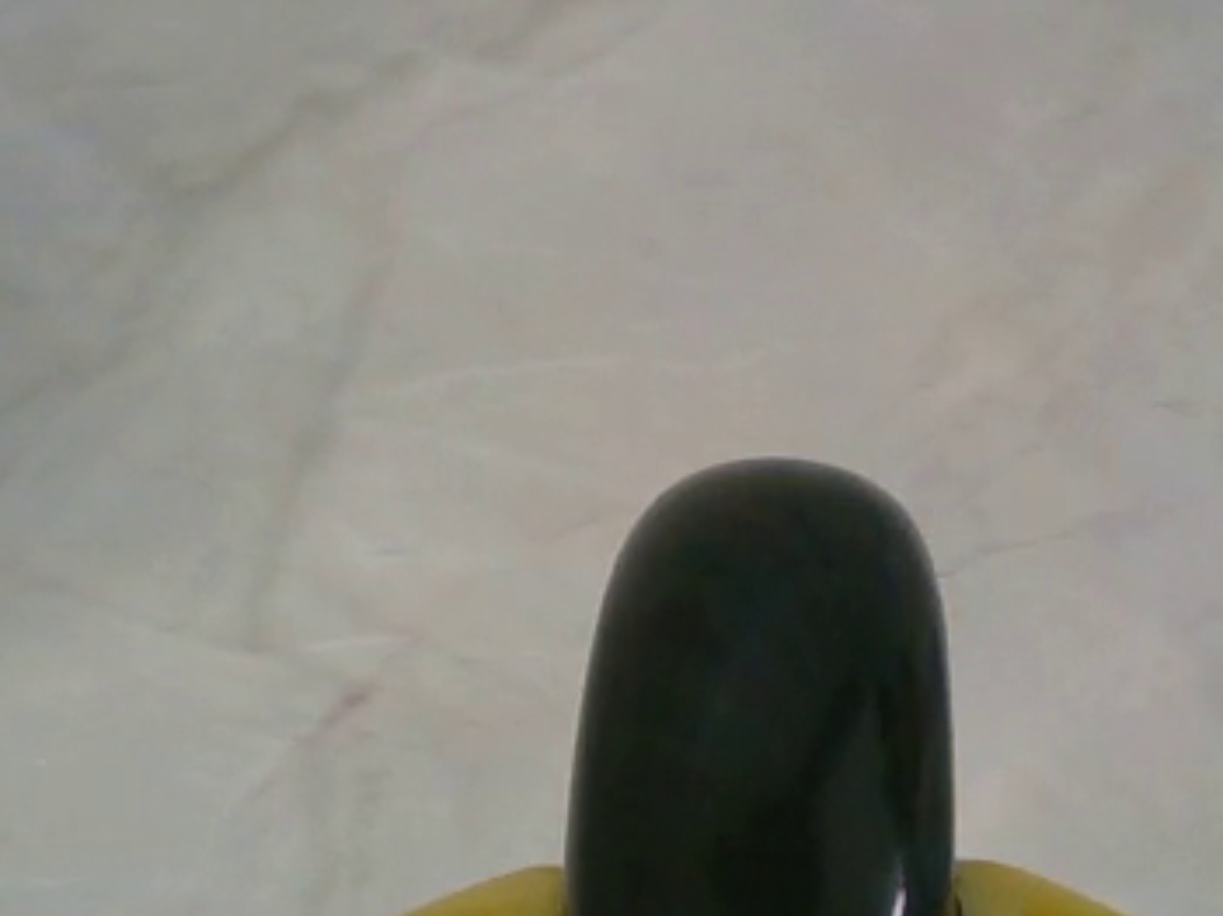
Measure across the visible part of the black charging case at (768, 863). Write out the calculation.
Physical size ≈ 1.9 cm
Endpoints: (566, 863), (952, 863)
Size in pixels = 952 − 566 = 386 px
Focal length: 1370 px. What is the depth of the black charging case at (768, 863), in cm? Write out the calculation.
Distance from the camera = focal length × physical size / size in pixels = 1370 × 1.9 / 386 = 6.7 cm
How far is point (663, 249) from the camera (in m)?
0.262
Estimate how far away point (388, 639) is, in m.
0.211
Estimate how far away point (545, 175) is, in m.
0.251
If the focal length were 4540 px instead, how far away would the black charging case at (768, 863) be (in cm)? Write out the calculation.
Distance from the camera = focal length × physical size / size in pixels = 4540 × 1.9 / 386 = 22.3 cm
